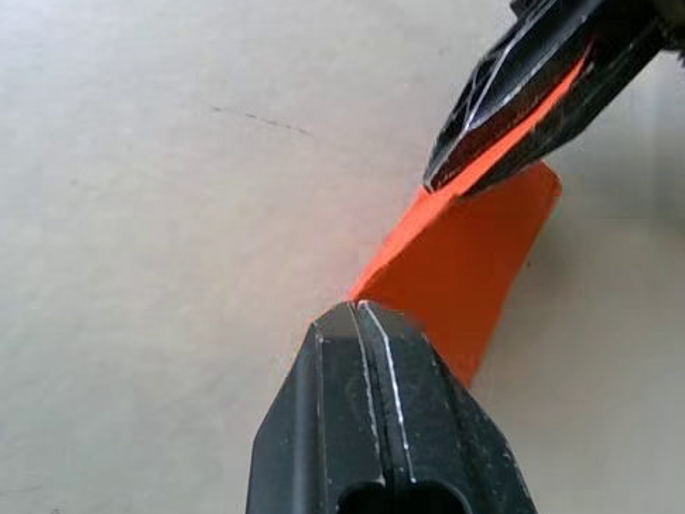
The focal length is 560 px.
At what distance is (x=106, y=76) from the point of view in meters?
0.17

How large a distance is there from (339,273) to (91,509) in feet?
0.26

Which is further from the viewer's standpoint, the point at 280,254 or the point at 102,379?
the point at 280,254

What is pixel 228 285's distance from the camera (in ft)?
0.46

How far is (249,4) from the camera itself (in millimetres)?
201

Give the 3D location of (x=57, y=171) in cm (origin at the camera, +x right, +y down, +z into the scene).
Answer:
(-7.6, -2.3, 14.6)

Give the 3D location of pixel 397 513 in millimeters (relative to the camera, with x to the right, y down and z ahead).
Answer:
(6, 27, 58)

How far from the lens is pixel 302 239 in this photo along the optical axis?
0.15 metres

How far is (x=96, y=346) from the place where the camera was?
0.12m

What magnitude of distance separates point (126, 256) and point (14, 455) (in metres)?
0.05

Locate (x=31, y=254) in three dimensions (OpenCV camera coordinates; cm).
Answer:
(-7.5, -0.1, 13.1)

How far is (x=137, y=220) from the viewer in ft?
0.47

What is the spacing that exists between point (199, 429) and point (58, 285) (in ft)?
0.16

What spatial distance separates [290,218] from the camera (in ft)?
0.51

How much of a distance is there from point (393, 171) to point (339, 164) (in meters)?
0.02

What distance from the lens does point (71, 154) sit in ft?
0.49

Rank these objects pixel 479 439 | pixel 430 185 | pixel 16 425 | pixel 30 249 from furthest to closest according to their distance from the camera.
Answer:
pixel 430 185 > pixel 30 249 > pixel 16 425 > pixel 479 439

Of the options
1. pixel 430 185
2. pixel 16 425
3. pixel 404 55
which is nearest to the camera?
pixel 16 425

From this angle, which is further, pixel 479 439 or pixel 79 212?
pixel 79 212

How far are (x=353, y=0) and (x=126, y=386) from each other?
0.541ft

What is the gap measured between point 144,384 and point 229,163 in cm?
7.0

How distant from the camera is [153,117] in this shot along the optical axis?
16.4 centimetres
